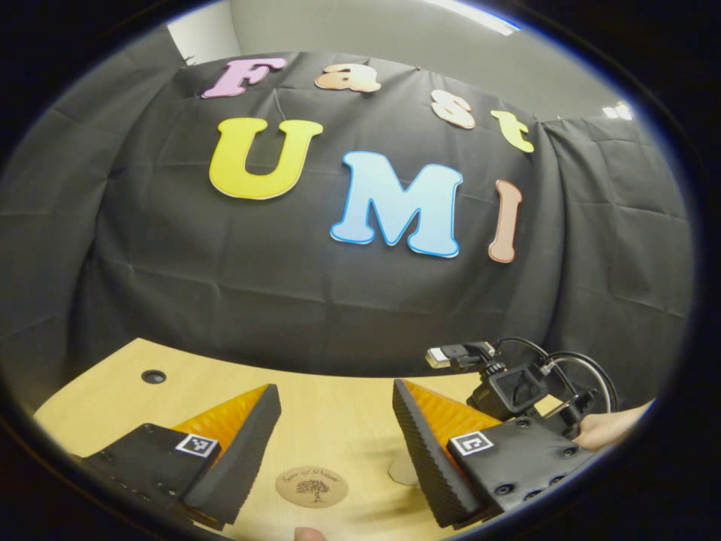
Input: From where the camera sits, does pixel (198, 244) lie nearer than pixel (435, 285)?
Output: yep
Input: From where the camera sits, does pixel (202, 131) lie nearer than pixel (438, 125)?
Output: yep
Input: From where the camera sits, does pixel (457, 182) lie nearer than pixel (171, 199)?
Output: nope
